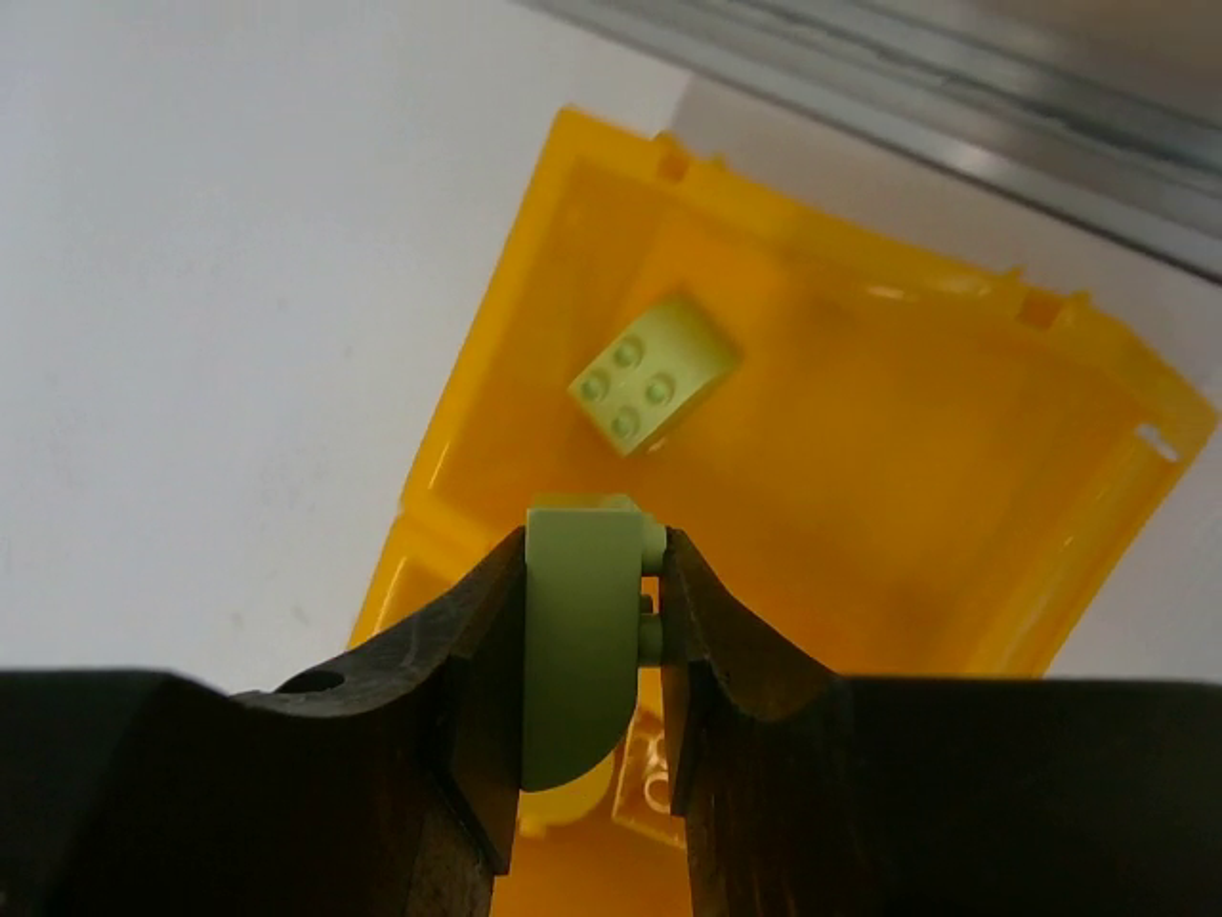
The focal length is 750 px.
[request] is the pale green lego at x=673, y=354 thinner than 7 cm across
True or false?
[reply] true
[request] What's your best estimate of how long the pale green lego at x=673, y=354 is? Tell me briefly.
[reply] Roughly 5.1 cm at its longest.
[request] In this picture, how far from the camera is the pale green lego at x=673, y=354? Tell me briefly.
[reply] About 24.1 cm.
